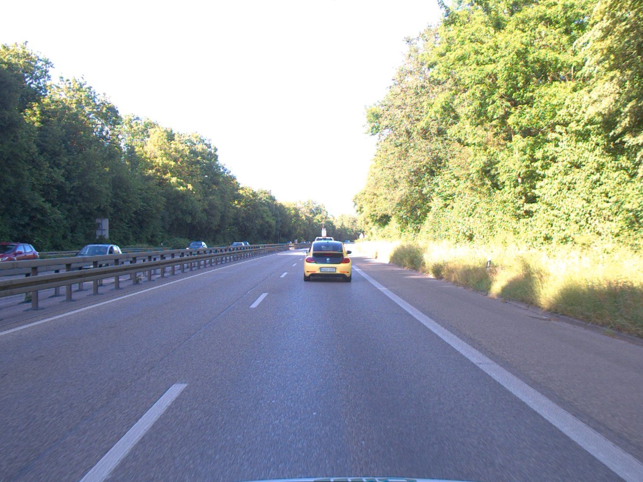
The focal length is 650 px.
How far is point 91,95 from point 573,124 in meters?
52.8

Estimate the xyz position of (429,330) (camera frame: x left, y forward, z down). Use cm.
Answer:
(-186, 1118, 147)

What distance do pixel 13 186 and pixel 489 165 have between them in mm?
39169

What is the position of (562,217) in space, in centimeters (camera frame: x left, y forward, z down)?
(-840, 2251, -77)

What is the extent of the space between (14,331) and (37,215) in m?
45.0

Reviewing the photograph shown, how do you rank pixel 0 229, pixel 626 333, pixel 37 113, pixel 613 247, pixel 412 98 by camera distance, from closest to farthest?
pixel 626 333, pixel 613 247, pixel 0 229, pixel 412 98, pixel 37 113

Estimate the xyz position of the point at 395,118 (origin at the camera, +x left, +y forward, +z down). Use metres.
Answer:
(-5.98, 52.35, -9.44)

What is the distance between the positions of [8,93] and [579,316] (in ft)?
117

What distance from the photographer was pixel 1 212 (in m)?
46.7

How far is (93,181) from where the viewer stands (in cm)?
5987

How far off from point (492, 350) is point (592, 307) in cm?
420

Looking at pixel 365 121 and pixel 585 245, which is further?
pixel 365 121

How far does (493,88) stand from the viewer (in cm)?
2614

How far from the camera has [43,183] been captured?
5381cm

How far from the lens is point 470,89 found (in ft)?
87.2

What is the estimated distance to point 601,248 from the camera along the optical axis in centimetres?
1930

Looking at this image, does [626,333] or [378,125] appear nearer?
[626,333]

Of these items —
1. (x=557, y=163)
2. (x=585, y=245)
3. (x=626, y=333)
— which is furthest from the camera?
(x=557, y=163)

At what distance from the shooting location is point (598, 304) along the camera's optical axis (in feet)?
39.8

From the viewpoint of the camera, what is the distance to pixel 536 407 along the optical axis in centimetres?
610

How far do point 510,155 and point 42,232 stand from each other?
3974 centimetres

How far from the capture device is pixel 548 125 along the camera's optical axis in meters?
25.3

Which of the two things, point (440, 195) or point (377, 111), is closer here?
point (440, 195)
